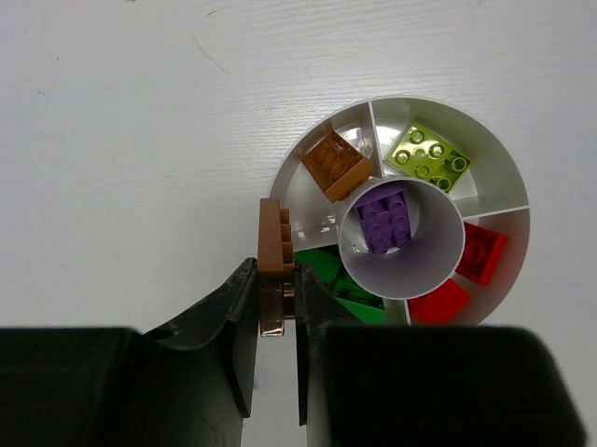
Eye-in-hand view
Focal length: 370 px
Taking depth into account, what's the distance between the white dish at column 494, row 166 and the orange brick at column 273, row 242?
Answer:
roughly 5.7 in
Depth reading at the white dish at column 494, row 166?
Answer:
roughly 8.3 in
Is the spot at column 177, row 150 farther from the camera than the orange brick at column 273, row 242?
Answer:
yes
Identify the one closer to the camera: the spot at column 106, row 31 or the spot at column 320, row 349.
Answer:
the spot at column 320, row 349
